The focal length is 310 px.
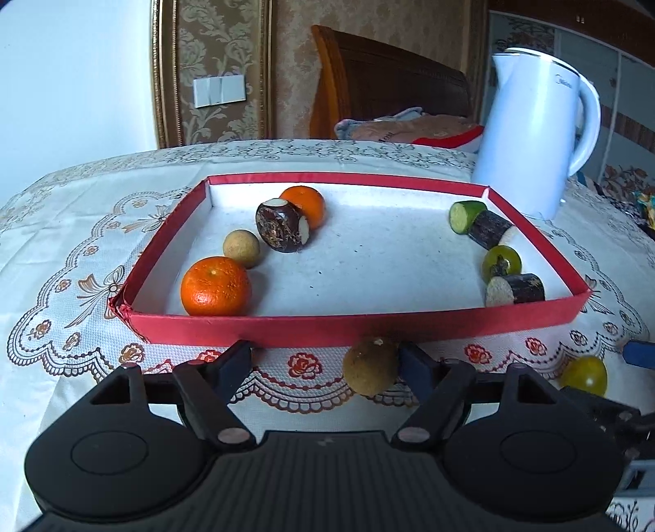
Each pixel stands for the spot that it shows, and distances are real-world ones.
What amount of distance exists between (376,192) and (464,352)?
0.193 metres

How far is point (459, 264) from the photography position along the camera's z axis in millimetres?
238

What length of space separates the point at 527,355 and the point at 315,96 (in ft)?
4.044

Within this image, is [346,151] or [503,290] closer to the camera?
[503,290]

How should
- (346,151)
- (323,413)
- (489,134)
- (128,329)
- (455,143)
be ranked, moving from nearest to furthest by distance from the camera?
(323,413)
(128,329)
(489,134)
(346,151)
(455,143)

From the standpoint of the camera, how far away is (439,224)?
290 millimetres

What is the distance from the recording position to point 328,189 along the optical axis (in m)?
0.303

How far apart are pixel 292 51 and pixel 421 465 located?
48.76 inches

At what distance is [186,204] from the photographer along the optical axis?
24.5 centimetres

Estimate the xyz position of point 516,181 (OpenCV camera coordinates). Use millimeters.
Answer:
(257, -122, 339)

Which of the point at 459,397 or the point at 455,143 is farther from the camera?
the point at 455,143

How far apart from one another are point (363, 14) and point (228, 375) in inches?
62.32

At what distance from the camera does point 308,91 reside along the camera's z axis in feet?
3.551

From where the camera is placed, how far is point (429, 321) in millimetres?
156

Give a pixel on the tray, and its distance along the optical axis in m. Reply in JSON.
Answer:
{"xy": [328, 327], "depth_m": 0.154}

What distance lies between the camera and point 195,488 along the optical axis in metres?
0.042

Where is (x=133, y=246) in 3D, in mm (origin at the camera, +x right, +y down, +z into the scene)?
(-177, -24, 244)

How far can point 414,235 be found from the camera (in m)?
0.270
